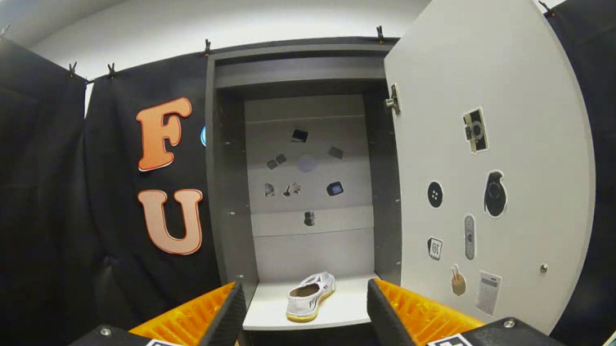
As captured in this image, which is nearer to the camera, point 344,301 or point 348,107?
point 344,301

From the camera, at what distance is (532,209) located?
16.3 centimetres

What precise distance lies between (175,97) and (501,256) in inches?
42.08

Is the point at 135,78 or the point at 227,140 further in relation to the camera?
the point at 135,78

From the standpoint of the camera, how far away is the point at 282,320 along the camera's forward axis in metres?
0.493

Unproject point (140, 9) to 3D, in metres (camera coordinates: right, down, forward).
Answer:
(-0.954, -1.072, 1.014)

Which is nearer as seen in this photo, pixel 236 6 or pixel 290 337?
pixel 290 337

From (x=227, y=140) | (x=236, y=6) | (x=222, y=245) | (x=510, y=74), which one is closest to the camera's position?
(x=510, y=74)

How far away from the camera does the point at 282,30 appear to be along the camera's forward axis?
1016 millimetres

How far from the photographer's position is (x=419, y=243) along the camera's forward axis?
396mm

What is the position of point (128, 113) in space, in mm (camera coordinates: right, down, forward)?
(-732, -281, 896)

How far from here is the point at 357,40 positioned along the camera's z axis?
91.0 centimetres

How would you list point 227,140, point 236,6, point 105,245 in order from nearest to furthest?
point 227,140 → point 105,245 → point 236,6

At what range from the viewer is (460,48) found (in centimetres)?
22.8

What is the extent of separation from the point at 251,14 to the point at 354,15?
19.01 inches

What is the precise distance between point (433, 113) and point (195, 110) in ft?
2.706

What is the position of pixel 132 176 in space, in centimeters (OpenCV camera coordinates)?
(-68.7, 1.4, 88.8)

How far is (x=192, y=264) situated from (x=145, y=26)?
134.0cm

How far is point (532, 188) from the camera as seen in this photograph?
0.535 feet

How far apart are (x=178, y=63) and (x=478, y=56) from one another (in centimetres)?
105.2

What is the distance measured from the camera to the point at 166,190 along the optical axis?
2.914 feet

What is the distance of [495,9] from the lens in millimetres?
150

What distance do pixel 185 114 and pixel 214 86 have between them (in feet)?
1.680
